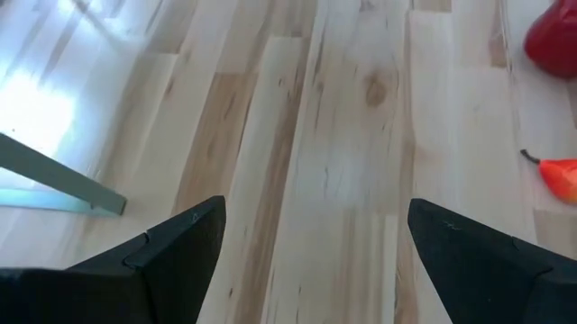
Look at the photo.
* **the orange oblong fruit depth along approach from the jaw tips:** 9 centimeters
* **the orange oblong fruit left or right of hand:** right
